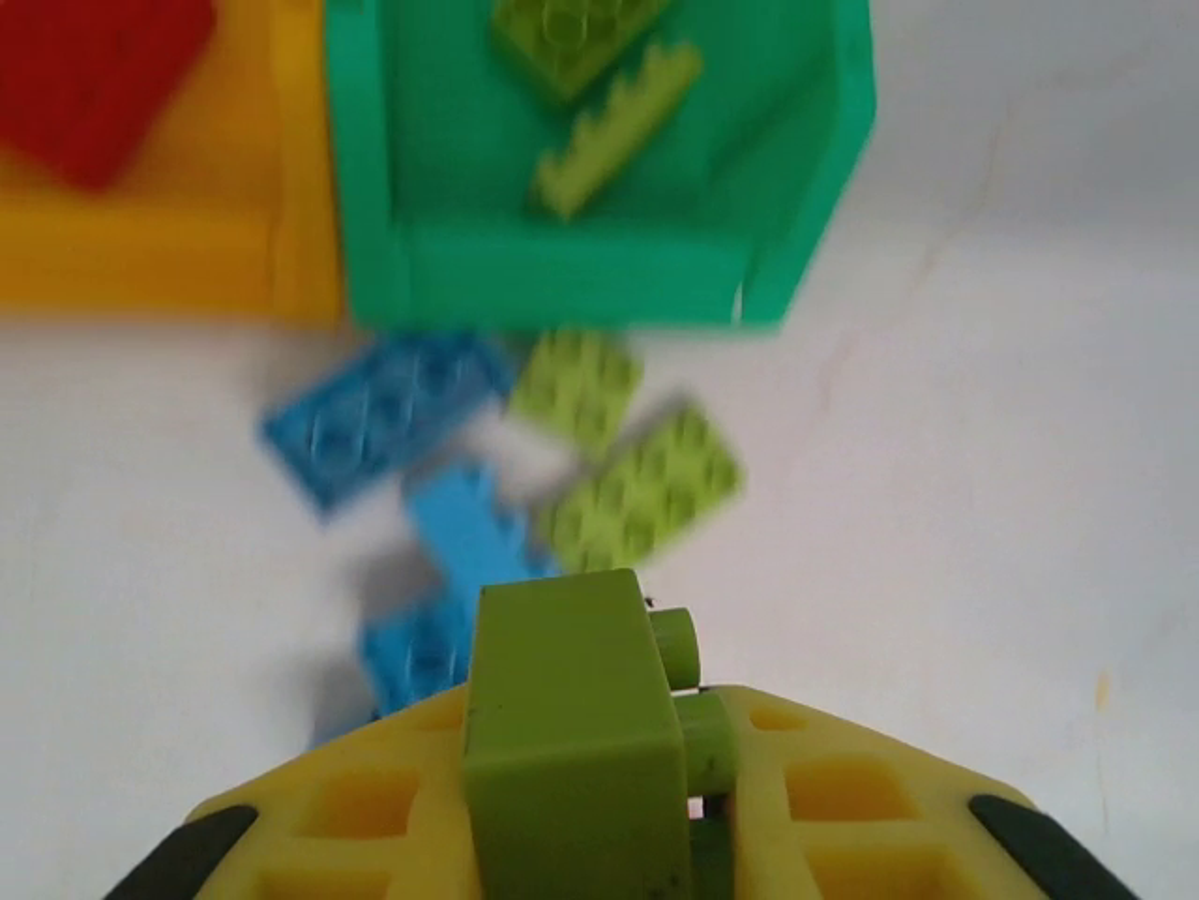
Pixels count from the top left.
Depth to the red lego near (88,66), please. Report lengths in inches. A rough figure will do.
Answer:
It's about 7 in away.
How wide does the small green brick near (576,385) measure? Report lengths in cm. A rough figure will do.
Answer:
Probably around 3 cm.
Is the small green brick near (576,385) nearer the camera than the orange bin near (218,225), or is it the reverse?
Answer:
The orange bin is in front.
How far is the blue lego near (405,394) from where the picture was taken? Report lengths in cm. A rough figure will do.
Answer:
I'd say 20 cm.
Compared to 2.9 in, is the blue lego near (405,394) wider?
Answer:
No
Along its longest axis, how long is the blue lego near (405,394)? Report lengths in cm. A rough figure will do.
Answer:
Roughly 6 cm.
